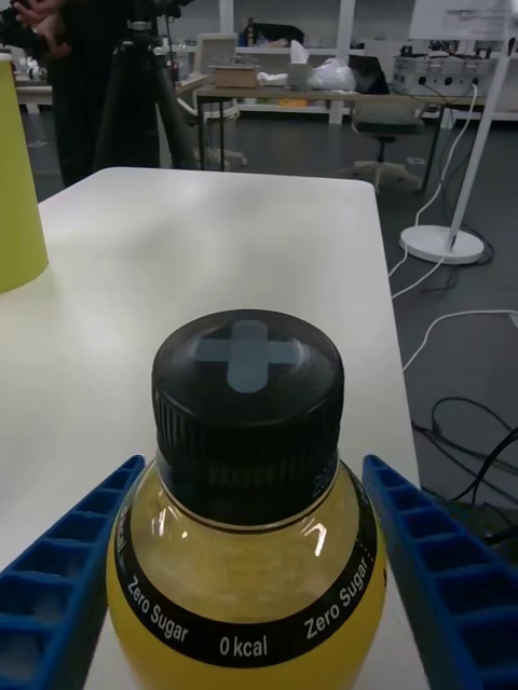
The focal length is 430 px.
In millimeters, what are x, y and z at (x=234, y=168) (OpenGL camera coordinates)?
(-202, 1600, -3790)

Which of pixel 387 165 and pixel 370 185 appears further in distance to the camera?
pixel 387 165

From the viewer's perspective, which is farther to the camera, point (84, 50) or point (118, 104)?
point (84, 50)

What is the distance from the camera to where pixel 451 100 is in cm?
233.6

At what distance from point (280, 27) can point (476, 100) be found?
3.32 meters

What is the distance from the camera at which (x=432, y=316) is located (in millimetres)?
1835

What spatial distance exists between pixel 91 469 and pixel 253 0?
19.344 ft

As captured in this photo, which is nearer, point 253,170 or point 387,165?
point 387,165

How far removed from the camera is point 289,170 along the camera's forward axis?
149.05 inches

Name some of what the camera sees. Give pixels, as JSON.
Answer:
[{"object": "glossy plastic bottle", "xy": [246, 561]}, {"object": "ribbed black cap", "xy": [246, 408]}]

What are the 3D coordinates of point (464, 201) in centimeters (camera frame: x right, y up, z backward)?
(103.3, 72.8, -209.7)

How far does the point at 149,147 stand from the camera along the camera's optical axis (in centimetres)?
149.4

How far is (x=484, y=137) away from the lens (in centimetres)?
189.4

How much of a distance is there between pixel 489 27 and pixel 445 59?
0.39 m

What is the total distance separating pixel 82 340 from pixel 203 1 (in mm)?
5764

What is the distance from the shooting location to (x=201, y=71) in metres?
2.93

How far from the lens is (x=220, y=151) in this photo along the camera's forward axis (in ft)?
11.12

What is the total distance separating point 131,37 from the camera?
1.27 metres
